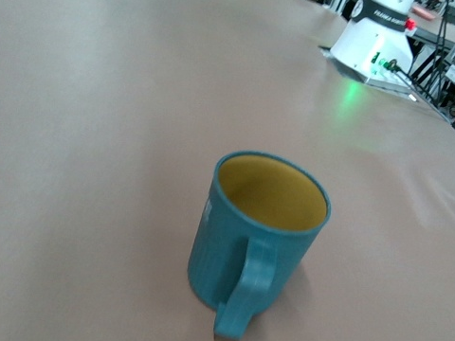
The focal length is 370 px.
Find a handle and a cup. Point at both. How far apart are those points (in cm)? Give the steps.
Handle: at (234, 315), depth ~ 22.7 cm
Cup: at (267, 207), depth ~ 29.0 cm
Offset across the image ~ 7.3 cm
Depth offset = 29.0 - 22.7 = 6.3 cm
Straight-line distance = sqrt(offset across the image**2 + depth offset**2) = sqrt(7.3**2 + 6.3**2) = 9.6 cm
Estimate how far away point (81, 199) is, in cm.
30.1
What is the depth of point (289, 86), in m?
0.66
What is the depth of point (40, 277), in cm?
24.1
